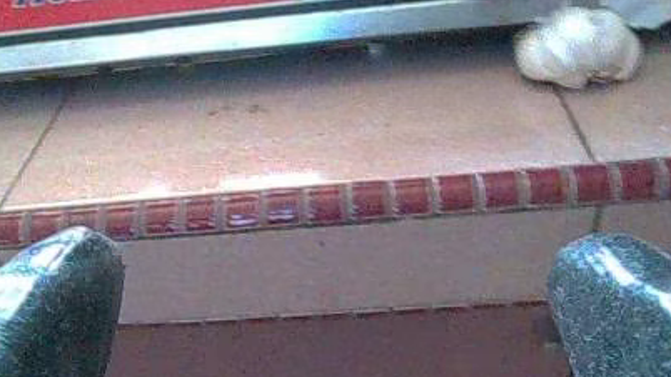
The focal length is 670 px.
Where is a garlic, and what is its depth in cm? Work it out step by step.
Location: (578, 44)
Edge pixels: (570, 9), (583, 86)
Size in pixels = sqrt((583 - 570)**2 + (86 - 9)**2) = 78 px
Physical size ~ 3.8 cm
Depth = focal length * physical size / size in pixels = 670 * 3.8 / 78 = 32.6 cm
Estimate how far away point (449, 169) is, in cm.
29.5
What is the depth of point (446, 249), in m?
0.30
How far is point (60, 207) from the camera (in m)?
0.32
